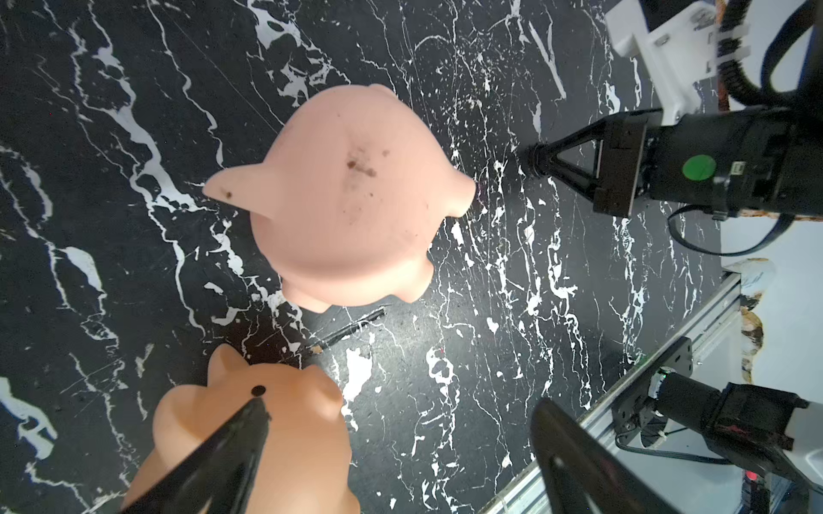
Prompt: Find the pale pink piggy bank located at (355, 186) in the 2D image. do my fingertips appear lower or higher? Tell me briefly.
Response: The fingertips are lower in the 2D image.

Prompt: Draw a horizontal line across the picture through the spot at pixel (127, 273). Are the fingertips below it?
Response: Yes.

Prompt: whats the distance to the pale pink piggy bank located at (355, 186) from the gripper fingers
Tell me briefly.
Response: About 8.5 cm.

